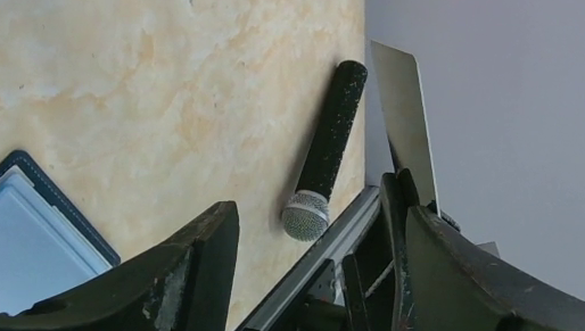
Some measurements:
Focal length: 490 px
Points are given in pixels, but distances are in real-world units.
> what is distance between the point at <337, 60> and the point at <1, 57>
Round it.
17 inches
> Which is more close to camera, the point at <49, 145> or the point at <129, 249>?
the point at <49, 145>
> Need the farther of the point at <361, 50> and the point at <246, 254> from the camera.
the point at <361, 50>
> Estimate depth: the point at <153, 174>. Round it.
14 inches
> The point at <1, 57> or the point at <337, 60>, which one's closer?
the point at <1, 57>
